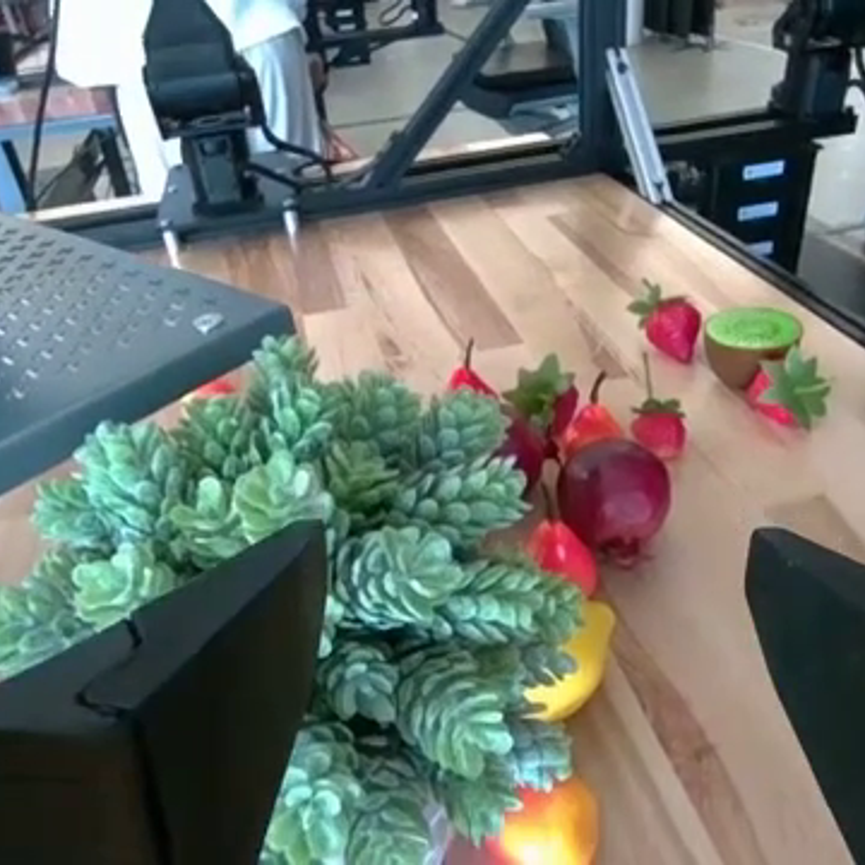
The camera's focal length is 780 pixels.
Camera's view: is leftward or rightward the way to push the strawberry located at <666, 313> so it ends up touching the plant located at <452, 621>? Leftward.
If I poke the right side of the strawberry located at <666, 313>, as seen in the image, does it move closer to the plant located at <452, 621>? Yes.
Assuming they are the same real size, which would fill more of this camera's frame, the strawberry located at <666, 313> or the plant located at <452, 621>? The plant.
